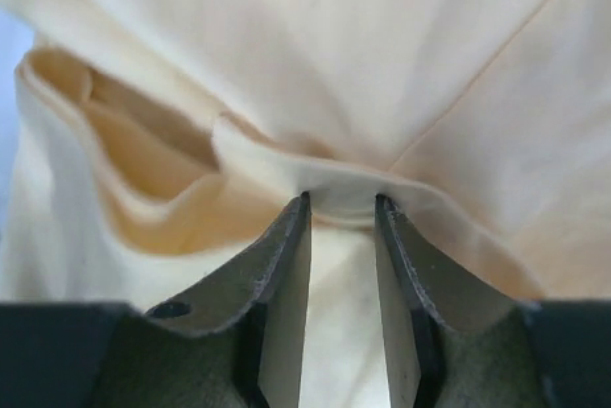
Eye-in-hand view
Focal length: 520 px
The arm's lateral step to align the jaws with the pale yellow-cream cloth t-shirt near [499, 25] is 39 mm right.
The pale yellow-cream cloth t-shirt is at a depth of 125 mm.
